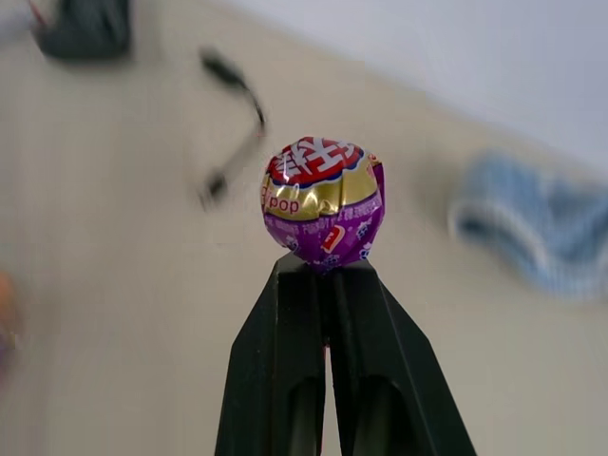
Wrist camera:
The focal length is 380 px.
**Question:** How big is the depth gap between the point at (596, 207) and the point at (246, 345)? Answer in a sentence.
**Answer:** From the camera, the point at (596, 207) is more distant than the point at (246, 345) by 279 mm.

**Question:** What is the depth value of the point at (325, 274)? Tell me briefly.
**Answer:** The point at (325, 274) sits 78 mm from the camera.

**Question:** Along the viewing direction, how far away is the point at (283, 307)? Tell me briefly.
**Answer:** The point at (283, 307) is at a depth of 68 mm.

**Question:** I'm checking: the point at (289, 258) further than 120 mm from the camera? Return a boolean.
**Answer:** false

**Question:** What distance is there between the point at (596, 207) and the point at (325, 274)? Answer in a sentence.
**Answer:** The real-world distance between the point at (596, 207) and the point at (325, 274) is approximately 381 mm.

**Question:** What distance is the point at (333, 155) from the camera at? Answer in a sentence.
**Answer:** The point at (333, 155) lies at roughly 75 mm from the camera.

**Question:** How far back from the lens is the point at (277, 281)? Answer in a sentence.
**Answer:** The distance from the camera to the point at (277, 281) is 74 mm.

